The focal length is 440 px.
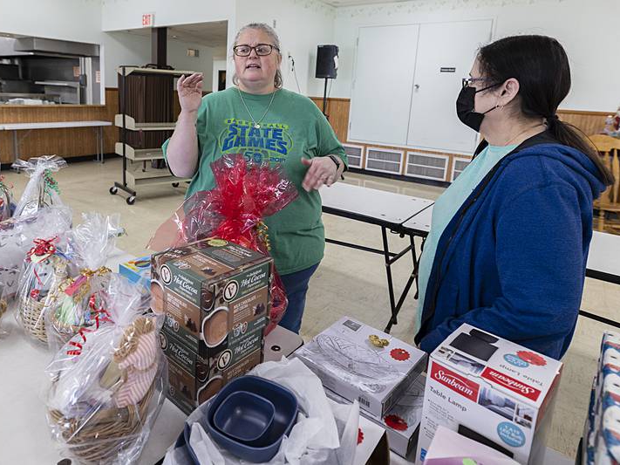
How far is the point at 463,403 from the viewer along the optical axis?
0.69 meters

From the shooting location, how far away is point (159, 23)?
680cm

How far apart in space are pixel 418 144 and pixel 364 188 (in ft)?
14.6

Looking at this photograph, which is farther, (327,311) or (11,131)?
(11,131)

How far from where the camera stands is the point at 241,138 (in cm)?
151

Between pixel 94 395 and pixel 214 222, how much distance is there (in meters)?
0.53

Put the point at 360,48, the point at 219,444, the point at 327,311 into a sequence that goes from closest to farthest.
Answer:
the point at 219,444 → the point at 327,311 → the point at 360,48

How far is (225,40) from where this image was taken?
356 inches

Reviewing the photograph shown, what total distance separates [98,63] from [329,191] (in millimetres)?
6678

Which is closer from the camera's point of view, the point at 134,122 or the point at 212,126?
the point at 212,126

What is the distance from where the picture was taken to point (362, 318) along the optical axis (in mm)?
2954

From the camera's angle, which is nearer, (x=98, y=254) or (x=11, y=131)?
(x=98, y=254)

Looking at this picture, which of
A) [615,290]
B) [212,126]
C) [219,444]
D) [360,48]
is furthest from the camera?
[360,48]

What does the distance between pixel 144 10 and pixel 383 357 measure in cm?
766

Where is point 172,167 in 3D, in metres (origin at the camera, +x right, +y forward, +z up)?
(-0.49, 1.54, 0.23)

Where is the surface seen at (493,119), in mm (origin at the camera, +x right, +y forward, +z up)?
(468, 1139, 289)

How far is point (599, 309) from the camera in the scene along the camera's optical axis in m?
3.38

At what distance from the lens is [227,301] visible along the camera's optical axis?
0.77m

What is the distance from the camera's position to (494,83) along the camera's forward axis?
1088 millimetres

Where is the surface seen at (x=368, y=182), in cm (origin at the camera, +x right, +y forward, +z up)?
(96, 731, 82)

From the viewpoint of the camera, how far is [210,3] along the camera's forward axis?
615 centimetres

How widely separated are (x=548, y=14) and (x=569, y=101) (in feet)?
4.05

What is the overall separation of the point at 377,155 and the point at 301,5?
2.76 metres
